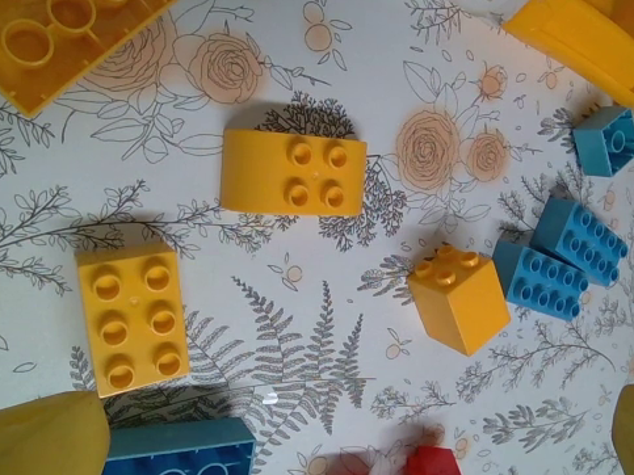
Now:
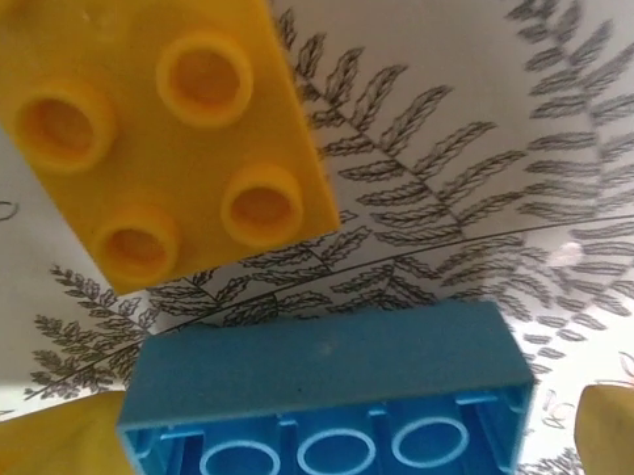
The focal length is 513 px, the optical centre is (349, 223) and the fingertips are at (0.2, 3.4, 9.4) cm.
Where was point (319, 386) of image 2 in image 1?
[167, 445]
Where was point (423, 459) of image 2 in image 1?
out of view
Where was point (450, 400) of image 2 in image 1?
[222, 457]
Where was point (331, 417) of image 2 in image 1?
[171, 462]
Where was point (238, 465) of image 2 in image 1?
out of view
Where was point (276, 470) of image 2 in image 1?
out of view
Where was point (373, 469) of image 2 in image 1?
out of view
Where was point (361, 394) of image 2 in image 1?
[186, 447]
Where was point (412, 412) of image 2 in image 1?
[206, 460]
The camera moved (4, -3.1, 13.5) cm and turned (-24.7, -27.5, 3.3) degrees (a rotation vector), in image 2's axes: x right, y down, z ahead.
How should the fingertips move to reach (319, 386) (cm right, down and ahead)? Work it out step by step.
In image 1: (167, 445)
Lens distortion: small
With the camera's turn undone = (167, 445) rotated by (24.7, 27.5, -3.3) degrees = (434, 206)
Shift in y = 206 − 386 = -180 px
Pixels from centre = 206 − 223 = -17 px
Depth = (focal length × move down − pixels from centre × move ahead) ÷ shift = (513 × (-3.1) − (-17) × 13.5) ÷ (-180) = (-1590.3 − (-229.5)) ÷ (-180) = -1360.8 ÷ (-180) = 7.6 cm
Right of the camera = (x − centre x) × depth ÷ focal length = (319 − 349) × 7.6 ÷ 513 = -0.4 cm
Down from the camera = (y − centre y) × depth ÷ focal length = (386 − 223) × 7.6 ÷ 513 = 2.4 cm
From the fingertips = (right, down, depth) − fingertips = (-0.4, 2.4, 7.6) − (0.2, 3.4, 9.4) = (-0.6, -1.0, -1.8) cm
Between the fingers? maybe
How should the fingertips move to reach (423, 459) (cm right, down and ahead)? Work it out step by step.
In image 1: out of view, so can't triangulate
Depth ≈ 8.9 cm
Right of the camera = (x − centre x) × depth ÷ focal length = (423 − 349) × 8.9 ÷ 513 = 1.3 cm
Down from the camera = (y − centre y) × depth ÷ focal length = (459 − 223) × 8.9 ÷ 513 = 4.1 cm
From the fingertips = (right, down, depth) − fingertips = (1.3, 4.1, 8.9) − (0.2, 3.4, 9.4) = (1.1, 0.7, -0.5) cm
Between the fingers? yes
